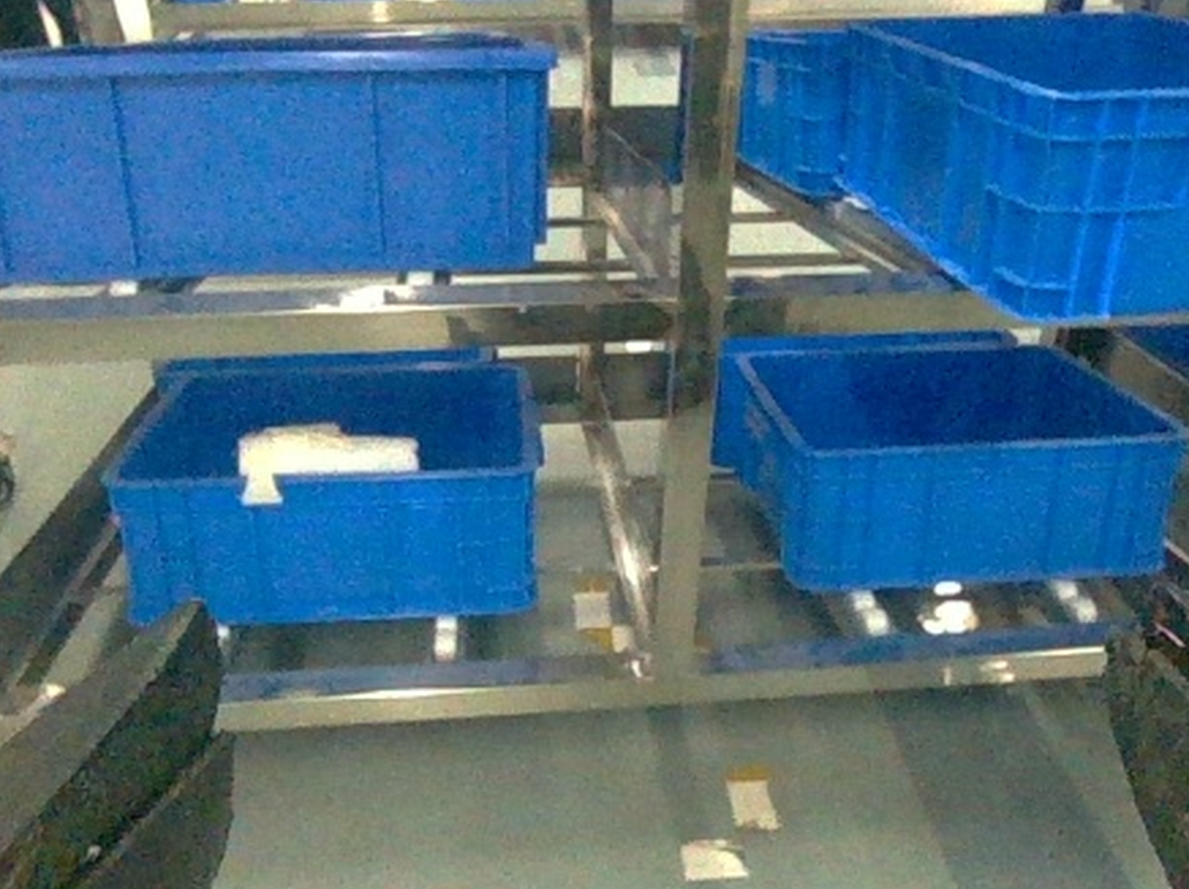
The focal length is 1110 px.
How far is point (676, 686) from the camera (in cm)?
106.7
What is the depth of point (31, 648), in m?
1.10
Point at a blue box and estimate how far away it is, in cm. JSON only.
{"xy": [1086, 164], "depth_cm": 72.3}
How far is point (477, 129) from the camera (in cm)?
84.3
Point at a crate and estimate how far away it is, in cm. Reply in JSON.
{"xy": [433, 542], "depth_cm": 109.6}
